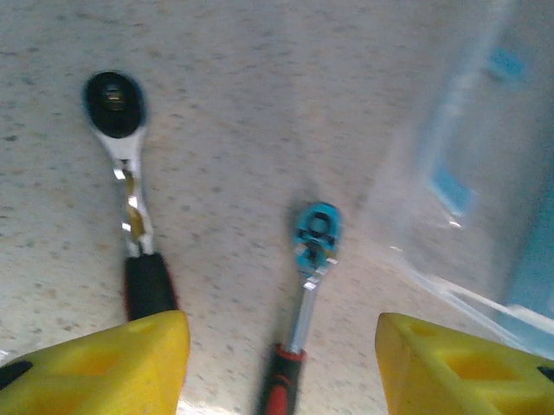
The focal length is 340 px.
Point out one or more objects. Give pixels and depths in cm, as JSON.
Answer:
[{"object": "red-handled ratchet", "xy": [307, 286], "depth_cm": 18.9}, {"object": "black-headed ratchet", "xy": [128, 181], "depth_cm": 16.1}]

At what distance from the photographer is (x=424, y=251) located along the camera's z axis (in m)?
0.238

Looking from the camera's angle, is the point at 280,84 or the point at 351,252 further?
the point at 351,252

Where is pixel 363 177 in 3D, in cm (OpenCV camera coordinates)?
(5.5, -1.9, 21.5)

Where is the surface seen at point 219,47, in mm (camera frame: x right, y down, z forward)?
(-30, -84, 177)

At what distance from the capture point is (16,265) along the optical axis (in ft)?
0.474

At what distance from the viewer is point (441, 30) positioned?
238 millimetres

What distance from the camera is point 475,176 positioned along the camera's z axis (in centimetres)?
25.7

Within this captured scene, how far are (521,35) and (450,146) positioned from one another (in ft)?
0.408

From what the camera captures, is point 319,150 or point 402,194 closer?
point 319,150

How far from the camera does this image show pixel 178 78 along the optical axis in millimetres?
169

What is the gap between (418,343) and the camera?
0.234ft

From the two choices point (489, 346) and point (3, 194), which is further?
point (3, 194)

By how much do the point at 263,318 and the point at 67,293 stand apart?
0.326ft

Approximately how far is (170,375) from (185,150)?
0.117m

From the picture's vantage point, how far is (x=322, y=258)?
0.599 ft

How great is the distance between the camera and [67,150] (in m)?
0.151

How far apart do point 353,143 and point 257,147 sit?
6.4cm
